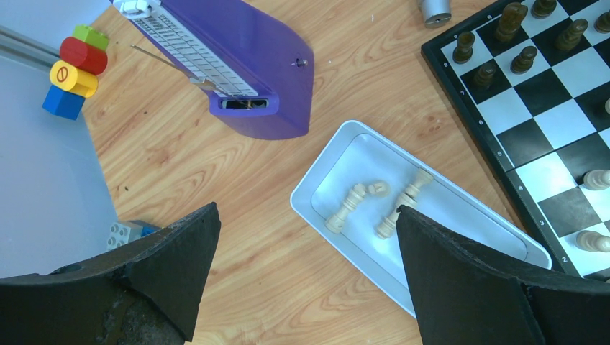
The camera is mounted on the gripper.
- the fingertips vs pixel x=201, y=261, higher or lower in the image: higher
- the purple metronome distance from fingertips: 15.5 centimetres
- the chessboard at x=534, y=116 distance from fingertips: 23.1 centimetres
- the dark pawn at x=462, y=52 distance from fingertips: 21.7 centimetres
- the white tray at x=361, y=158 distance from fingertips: 18.4 centimetres
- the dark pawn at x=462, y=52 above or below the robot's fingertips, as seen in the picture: above
